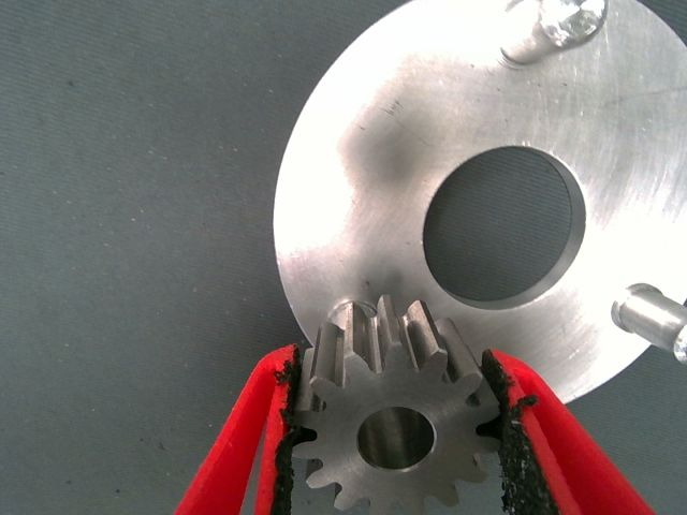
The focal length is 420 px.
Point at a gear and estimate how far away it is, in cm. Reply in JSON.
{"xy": [394, 394], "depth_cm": 7.7}
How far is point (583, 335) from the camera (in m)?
0.14
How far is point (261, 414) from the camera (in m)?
0.07
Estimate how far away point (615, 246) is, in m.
0.13
